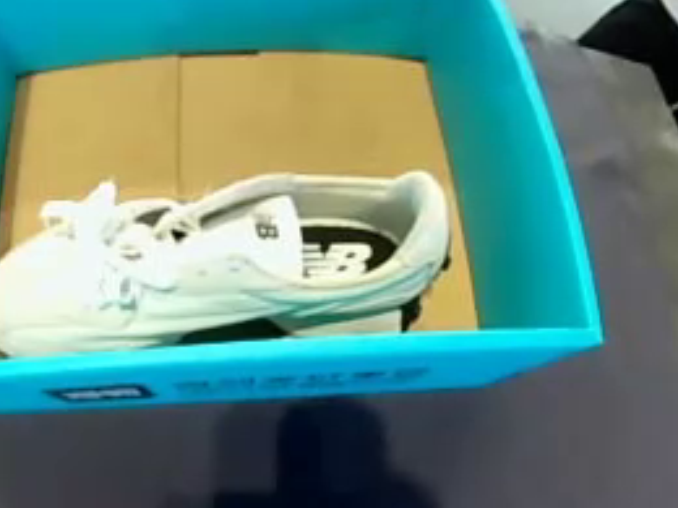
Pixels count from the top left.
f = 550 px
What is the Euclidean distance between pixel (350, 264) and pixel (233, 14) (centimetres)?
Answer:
~23.0 centimetres
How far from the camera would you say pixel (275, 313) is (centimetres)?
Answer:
~29.5 centimetres
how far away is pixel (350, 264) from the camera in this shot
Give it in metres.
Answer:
~0.336 metres
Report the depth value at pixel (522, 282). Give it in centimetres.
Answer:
~33.4 centimetres
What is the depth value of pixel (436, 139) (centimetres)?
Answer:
~44.8 centimetres
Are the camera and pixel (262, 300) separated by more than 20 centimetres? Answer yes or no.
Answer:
Yes
